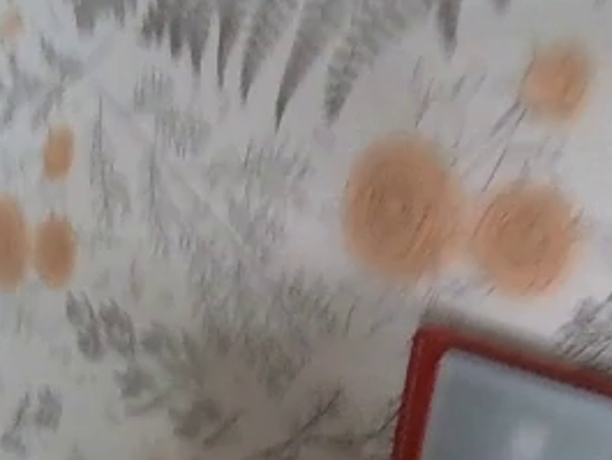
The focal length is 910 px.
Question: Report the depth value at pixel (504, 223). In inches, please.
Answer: 9.1

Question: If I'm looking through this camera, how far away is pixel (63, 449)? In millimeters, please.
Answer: 370

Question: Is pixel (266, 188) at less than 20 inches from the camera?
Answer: yes

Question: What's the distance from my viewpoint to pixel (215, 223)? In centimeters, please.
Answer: 30.9

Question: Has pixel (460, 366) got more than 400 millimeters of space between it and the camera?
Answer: no

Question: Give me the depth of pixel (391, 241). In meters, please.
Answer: 0.257

